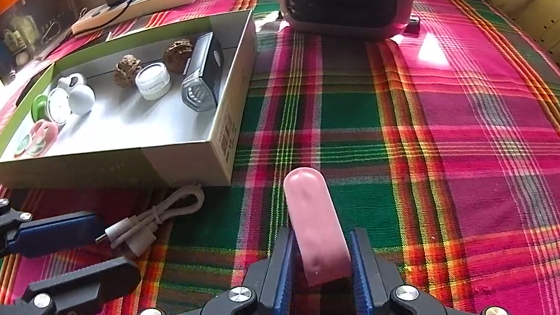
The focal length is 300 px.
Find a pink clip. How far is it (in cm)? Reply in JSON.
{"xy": [320, 236], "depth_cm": 10.7}
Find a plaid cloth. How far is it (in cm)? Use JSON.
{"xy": [451, 140], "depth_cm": 16.5}
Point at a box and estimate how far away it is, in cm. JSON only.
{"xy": [140, 157], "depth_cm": 12.7}
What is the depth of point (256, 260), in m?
0.125
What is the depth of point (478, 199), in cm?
13.8
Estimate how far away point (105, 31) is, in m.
0.341
